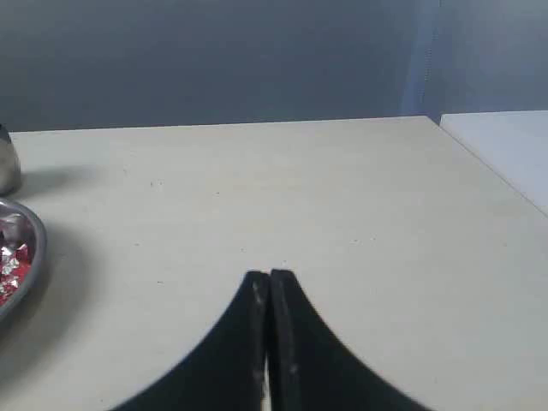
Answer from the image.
distance from camera to the spot at pixel x=227, y=80: 31.6 inches
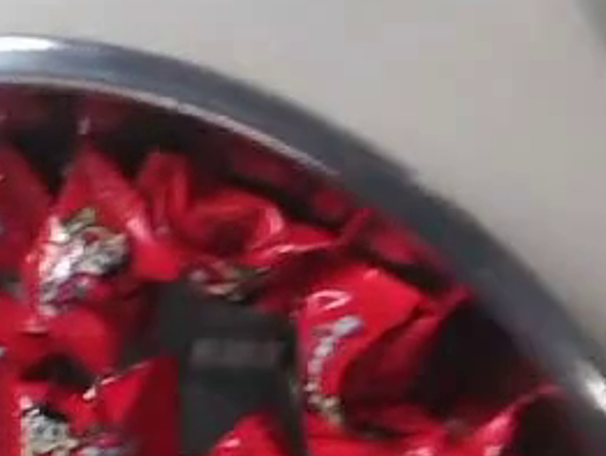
distance from camera to the spot at pixel x=31, y=96: 8.0 inches
